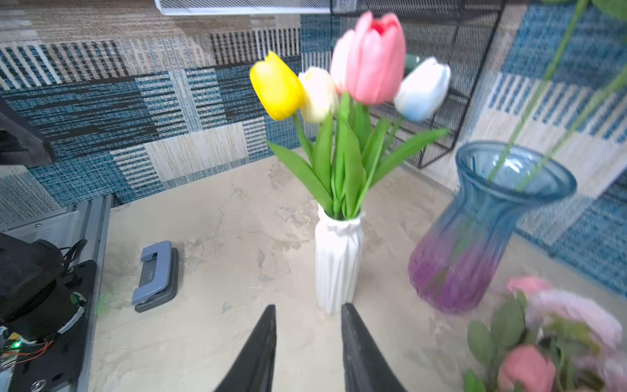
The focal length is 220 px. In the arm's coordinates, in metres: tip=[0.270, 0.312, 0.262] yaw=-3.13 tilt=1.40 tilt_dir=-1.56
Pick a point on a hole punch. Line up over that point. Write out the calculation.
Hole punch: pixel (155, 275)
Going straight down, the gripper lands: below the picture
Offset right in the picture ≈ -0.256 m
Offset up in the picture ≈ 0.170 m
Picture right, in the arm's axes = (cos(yaw), sin(yaw)) = (cos(-3.13), sin(-3.13)) = (-1.000, -0.012)
Picture up, in the arm's axes = (-sin(yaw), cos(yaw)) = (0.012, -1.000)
Move = offset right · picture right + offset up · picture up = -0.256 · (-1.000, -0.012) + 0.170 · (0.012, -1.000) = (0.258, -0.167) m
Goal = tip + move = (0.270, 0.312) + (0.258, -0.167) = (0.528, 0.145) m
Length of the move = √(0.258² + (-0.167)²) = 0.307 m
Lined up before the move (within 0.02 m)? 0.307 ≥ 0.02, so no
